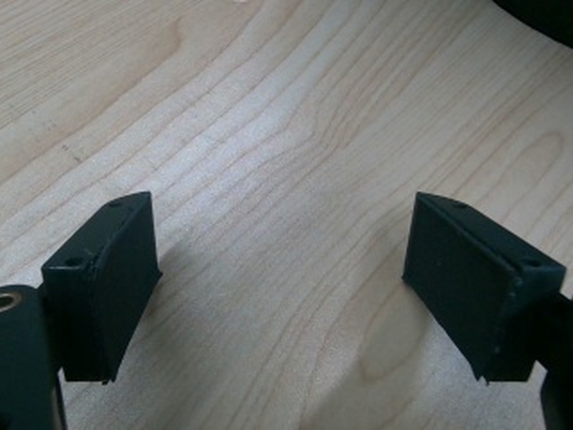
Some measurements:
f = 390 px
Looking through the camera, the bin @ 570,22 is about 15cm away.
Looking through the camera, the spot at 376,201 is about 12cm away.
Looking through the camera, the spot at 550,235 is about 12cm away.
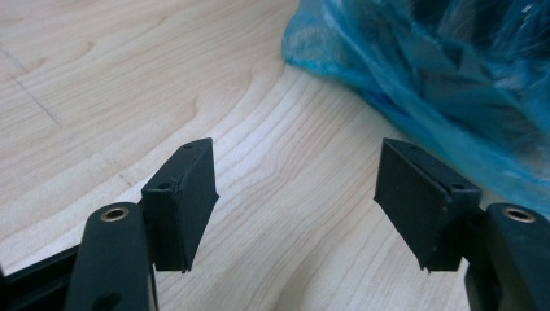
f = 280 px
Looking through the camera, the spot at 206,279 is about 12cm away.
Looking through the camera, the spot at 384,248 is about 14cm away.
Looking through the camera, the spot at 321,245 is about 14cm away.
